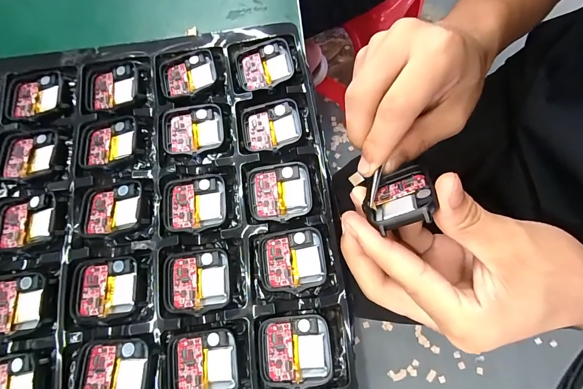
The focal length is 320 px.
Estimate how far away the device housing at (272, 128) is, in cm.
23.1
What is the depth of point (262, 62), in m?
0.238
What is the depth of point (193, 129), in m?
0.225
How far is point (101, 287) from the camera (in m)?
0.198
